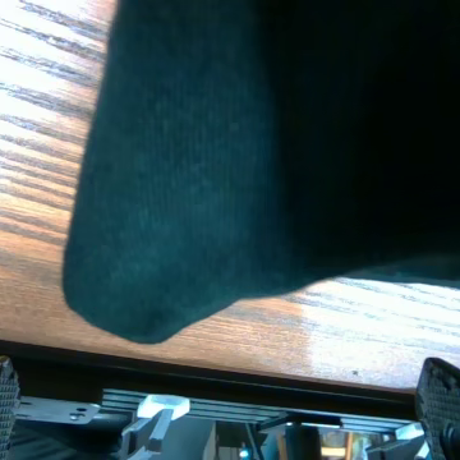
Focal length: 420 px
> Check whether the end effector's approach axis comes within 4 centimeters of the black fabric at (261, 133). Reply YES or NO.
NO
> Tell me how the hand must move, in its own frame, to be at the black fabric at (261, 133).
right 1.0 centimeters, then up 5.2 centimeters, then forward 1.9 centimeters
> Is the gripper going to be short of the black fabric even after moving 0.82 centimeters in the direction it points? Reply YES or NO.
YES
